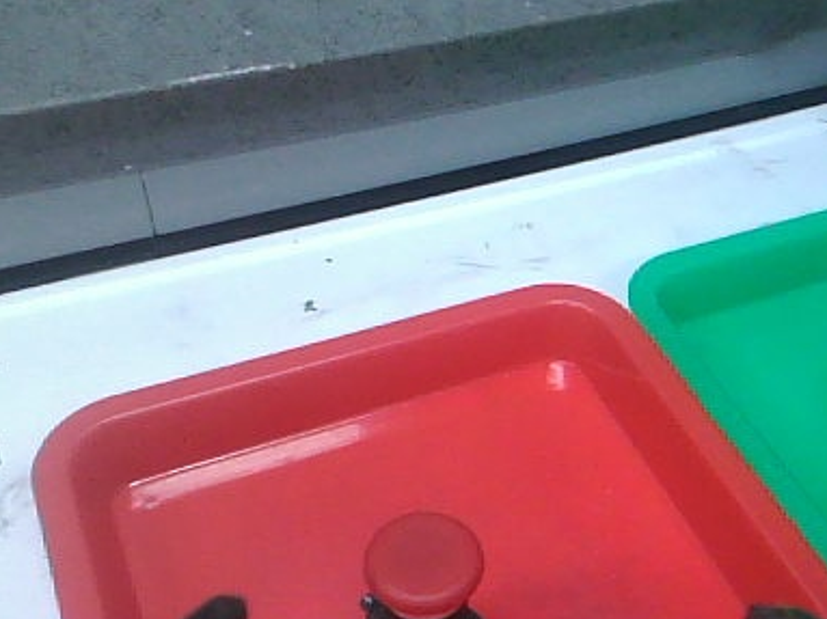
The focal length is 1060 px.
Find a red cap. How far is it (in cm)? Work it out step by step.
Pixel: (422, 561)
Edge pixels: (379, 531), (467, 597)
Apparent span = √((467 − 379)² + (597 − 531)²) = 110 px
Physical span ≈ 3.6 cm
Distance = focal length × physical span / apparent span = 1060 × 3.6 / 110 = 34.7 cm
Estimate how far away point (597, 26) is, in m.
0.543
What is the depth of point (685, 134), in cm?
64.2
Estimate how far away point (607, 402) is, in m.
0.482
